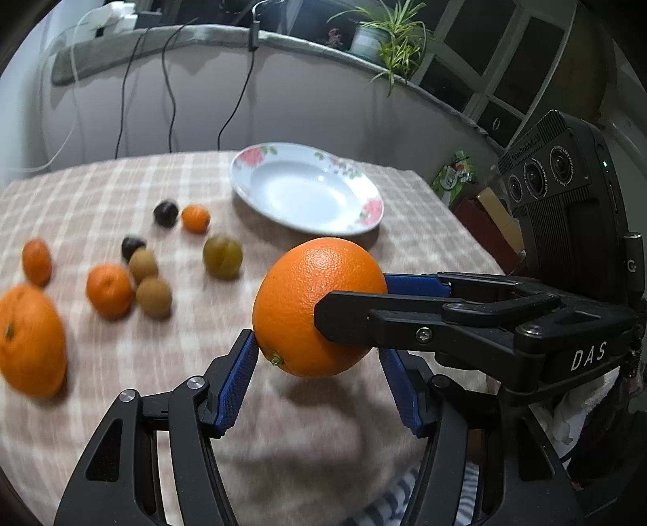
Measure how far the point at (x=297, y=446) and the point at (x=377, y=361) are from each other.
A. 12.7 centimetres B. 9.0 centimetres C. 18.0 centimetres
B.

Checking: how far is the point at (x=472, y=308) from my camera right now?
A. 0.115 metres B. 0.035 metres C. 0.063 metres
C.

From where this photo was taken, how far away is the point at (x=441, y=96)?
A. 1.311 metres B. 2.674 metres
A.

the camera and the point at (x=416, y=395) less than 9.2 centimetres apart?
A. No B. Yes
B.

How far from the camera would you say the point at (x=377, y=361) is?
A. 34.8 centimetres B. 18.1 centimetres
B.

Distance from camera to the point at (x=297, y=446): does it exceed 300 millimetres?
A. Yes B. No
B.

